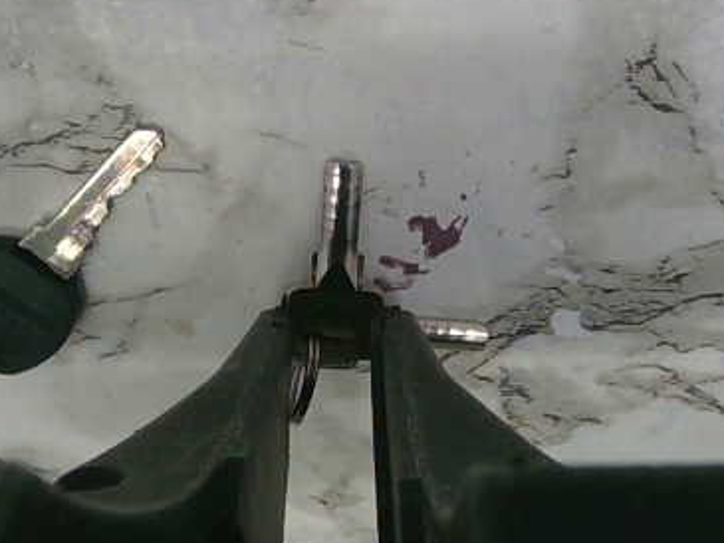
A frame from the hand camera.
So how far away from us is point x=143, y=284 in this picture? Measure in metres. Leave out the unit.
0.152

how far apart point x=544, y=147 and point x=679, y=151
Measure in metres. Leave out the unit.
0.023

Which one is farther, camera-wise: point x=435, y=464 or point x=306, y=60?
point x=306, y=60

Please tell me the depth of point x=320, y=250 as seen from the camera. Measure in metres. Leave out the unit.
0.144

does the camera sit more than 0.2 m from point x=669, y=199
no

